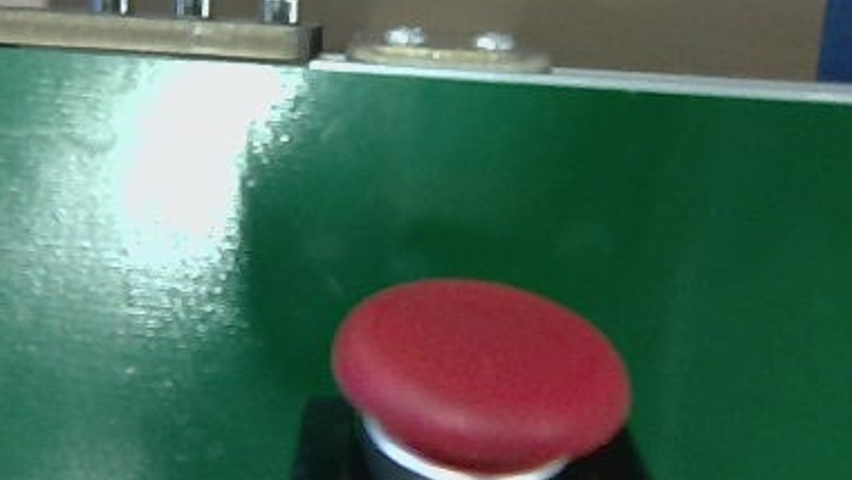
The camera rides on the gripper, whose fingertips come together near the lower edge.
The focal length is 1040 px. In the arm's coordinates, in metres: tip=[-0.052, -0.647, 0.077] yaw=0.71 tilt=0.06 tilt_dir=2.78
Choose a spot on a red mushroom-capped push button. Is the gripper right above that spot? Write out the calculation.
Red mushroom-capped push button: at (480, 375)
Where the gripper would land: (459, 309)
Error right in the image: about 0.000 m
Error up in the image: about 0.025 m (as if seen from straight overhead; perspective puts the point's pixel below the landing spot)
Image right, in the arm's axes = (cos(yaw), sin(yaw)) = (cos(0.71), sin(0.71)) = (0.758, 0.652)
Image up, in the arm's axes = (-sin(yaw), cos(yaw)) = (-0.652, 0.758)
Move = error right * image right + error up * image up = 0.000 * (0.758, 0.652) + 0.025 * (-0.652, 0.758) = (-0.016, 0.019) m
New position = tip + move = (-0.052, -0.647) + (-0.016, 0.019) = (-0.068, -0.628) m
Distance to move = sqrt((-0.016)^2 + 0.019^2) = 0.025 m
Lined up (within 0.02 m)? 0.025 >= 0.02, so no
